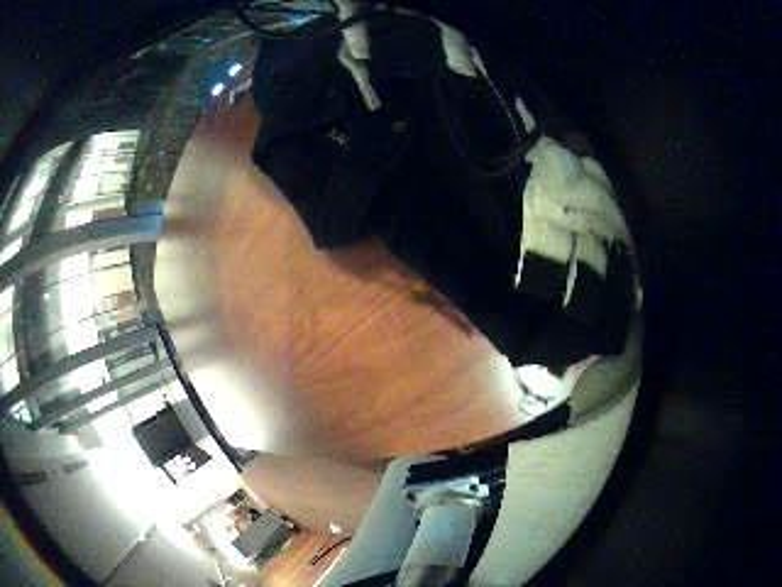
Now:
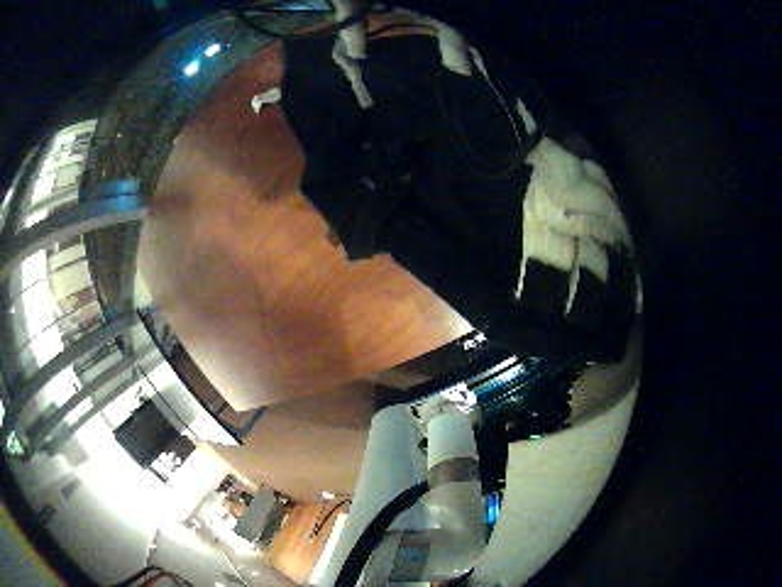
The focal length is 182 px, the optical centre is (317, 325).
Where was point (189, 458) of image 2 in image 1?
[204, 466]
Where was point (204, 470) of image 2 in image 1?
[216, 480]
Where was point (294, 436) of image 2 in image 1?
[308, 466]
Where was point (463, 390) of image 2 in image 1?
[475, 482]
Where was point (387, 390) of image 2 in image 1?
hidden
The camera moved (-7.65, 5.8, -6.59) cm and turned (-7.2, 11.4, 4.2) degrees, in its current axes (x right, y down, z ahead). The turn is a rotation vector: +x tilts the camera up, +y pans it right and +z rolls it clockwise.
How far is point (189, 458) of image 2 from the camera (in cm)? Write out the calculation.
Match in image 1: (204, 466)
Lens distortion: too large to triangulate
Depth ≈ 434.3 cm
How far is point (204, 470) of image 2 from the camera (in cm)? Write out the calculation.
Match in image 1: (216, 480)
Lens distortion: too large to triangulate
Depth ≈ 457.0 cm
